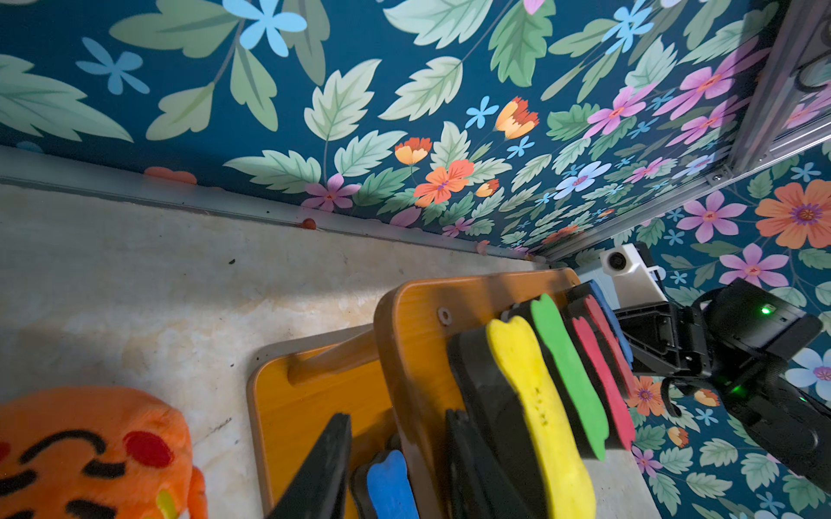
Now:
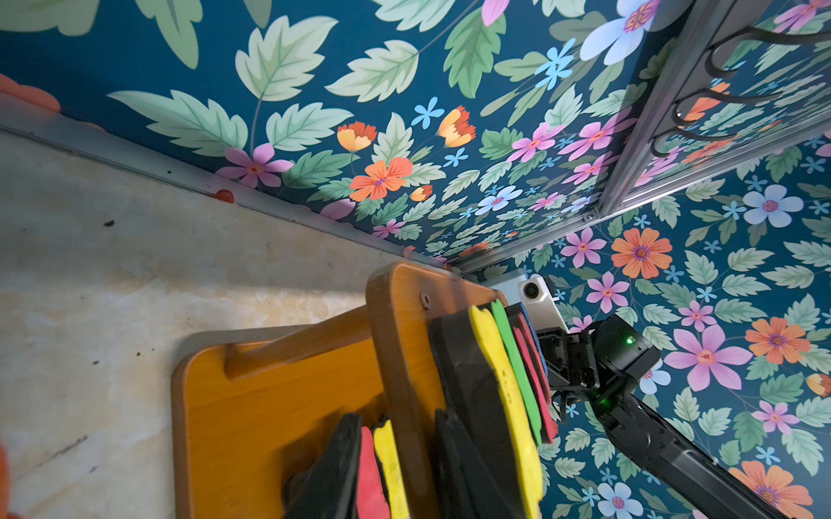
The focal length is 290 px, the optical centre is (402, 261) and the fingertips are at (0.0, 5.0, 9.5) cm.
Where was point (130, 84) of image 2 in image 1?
[236, 153]
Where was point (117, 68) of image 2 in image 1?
[226, 145]
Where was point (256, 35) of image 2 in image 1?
[317, 92]
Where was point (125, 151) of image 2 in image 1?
[238, 202]
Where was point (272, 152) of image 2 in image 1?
[342, 179]
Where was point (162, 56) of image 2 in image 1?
[254, 127]
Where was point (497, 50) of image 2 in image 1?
[549, 33]
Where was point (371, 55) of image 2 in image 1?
[415, 78]
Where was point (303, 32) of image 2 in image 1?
[354, 78]
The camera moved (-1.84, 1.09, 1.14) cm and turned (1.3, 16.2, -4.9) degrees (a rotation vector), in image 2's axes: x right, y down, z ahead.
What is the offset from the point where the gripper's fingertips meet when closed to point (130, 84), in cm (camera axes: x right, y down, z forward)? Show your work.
Same point in image 1: (236, 153)
Lens distortion: small
With the camera's turn undone = (236, 153) rotated by (-1.3, -16.2, 4.9) degrees = (118, 115)
Parallax in y = 115 - 84 = 31 px
Pixels from centre = 115 - 261 = -146 px
Depth = (focal length * move down - pixels from centre * move ahead) / parallax = (290 * 1.09 - (-146) * 1.14) / 31 = (316.1 - (-166.44)) / 31 = 482.54 / 31 = 15.6 cm
Right of the camera ~ -14.7 cm
Down from the camera ~ -9.0 cm
Offset = (right, down, depth) - fingertips = (-14.7, -9.0, 15.6) - (0.0, 5.0, 9.5) = (-14.7, -14.0, 6.1) cm
Is that point where the fingertips would close? no
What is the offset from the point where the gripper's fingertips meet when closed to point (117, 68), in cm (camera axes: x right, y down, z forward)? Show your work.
Same point in image 1: (226, 145)
Lens distortion: small
With the camera's turn undone = (226, 145) rotated by (-1.3, -16.2, 4.9) degrees = (104, 102)
Parallax in y = 102 - 68 = 34 px
Pixels from centre = 102 - 261 = -159 px
Depth = (focal length * move down - pixels from centre * move ahead) / parallax = (290 * 1.09 - (-159) * 1.14) / 34 = (316.1 - (-181.26)) / 34 = 497.36 / 34 = 14.6 cm
Right of the camera ~ -14.4 cm
Down from the camera ~ -9.1 cm
Offset = (right, down, depth) - fingertips = (-14.4, -9.1, 14.6) - (0.0, 5.0, 9.5) = (-14.4, -14.1, 5.1) cm
Is that point where the fingertips would close? no
